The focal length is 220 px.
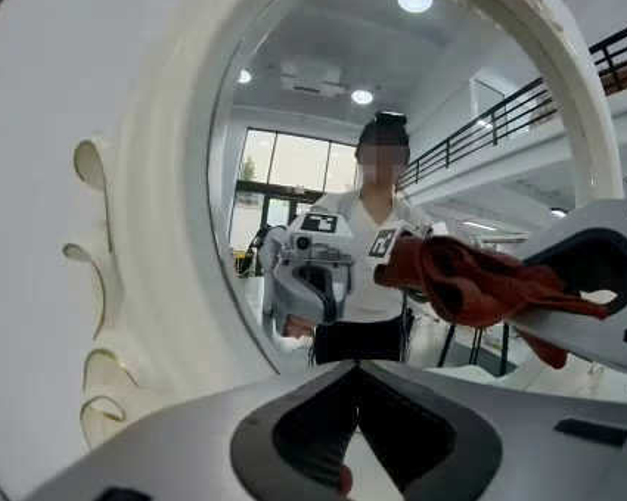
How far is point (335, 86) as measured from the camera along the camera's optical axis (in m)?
4.968

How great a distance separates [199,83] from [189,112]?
21 millimetres

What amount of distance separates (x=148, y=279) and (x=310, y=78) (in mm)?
6478

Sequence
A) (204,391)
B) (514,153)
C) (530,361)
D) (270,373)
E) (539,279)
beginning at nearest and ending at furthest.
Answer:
(539,279)
(204,391)
(270,373)
(530,361)
(514,153)

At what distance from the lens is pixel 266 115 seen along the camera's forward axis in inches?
241.16

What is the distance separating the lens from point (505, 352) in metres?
1.481

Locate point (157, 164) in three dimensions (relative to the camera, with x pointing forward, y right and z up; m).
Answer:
(0.105, -0.084, 0.045)

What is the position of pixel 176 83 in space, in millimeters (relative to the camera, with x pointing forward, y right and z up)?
(103, -81, 93)

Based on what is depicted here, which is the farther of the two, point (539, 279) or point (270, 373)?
point (270, 373)

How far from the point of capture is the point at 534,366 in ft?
0.535

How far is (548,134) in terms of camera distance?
4.976 feet

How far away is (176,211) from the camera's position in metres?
0.109

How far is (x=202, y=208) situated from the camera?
0.418ft

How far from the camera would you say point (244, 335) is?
0.448 ft

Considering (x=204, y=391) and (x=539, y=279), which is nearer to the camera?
(x=539, y=279)

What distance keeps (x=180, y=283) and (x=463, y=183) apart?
431.1cm

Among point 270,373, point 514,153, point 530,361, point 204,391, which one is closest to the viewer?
point 204,391

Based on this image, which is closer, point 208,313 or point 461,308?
point 461,308

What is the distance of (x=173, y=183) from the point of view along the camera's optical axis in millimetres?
107

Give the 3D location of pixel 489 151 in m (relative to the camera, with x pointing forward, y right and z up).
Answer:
(2.576, 2.597, 1.555)

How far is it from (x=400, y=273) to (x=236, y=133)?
7168 mm

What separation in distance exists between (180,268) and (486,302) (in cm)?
15.2

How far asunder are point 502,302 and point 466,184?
4161 mm
